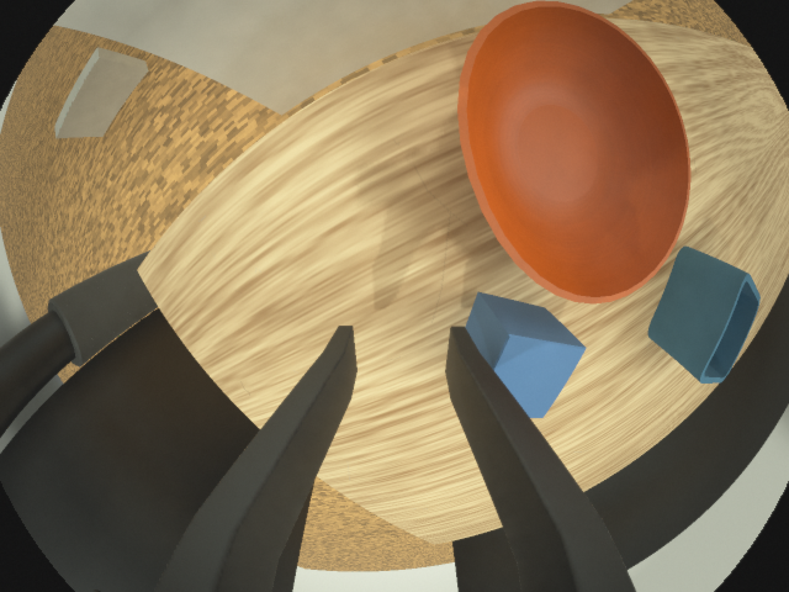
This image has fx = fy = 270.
(1) To reach the bowl located at (573, 149), how far do I go left or right, up or down, forward or back? Roughly is fine.
Solution: Right by 88 mm / up by 91 mm / forward by 38 mm
(2) Quick one: gripper-relative move to the bin located at (686, 315), all three components? Roughly is fine.
Solution: Right by 207 mm / up by 6 mm / forward by 13 mm
(3) I need to point straight at the surface at (486, 526). How much left/right, how much up/down? Roughly is fine.
Solution: Right by 131 mm / down by 357 mm
